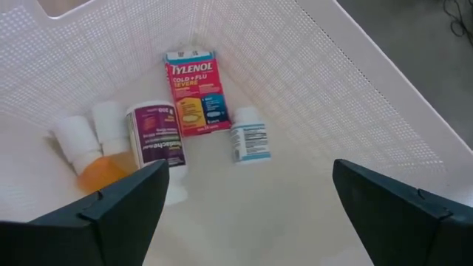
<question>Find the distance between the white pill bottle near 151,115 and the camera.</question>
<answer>around 30.0 cm</answer>
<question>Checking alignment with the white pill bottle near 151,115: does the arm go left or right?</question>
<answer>left</answer>
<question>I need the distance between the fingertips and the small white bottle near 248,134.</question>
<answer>around 25.6 cm</answer>
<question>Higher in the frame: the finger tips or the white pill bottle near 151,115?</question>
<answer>the white pill bottle near 151,115</answer>
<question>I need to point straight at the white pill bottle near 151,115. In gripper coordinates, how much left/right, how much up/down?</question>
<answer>left: 11.6 cm, down: 2.9 cm</answer>
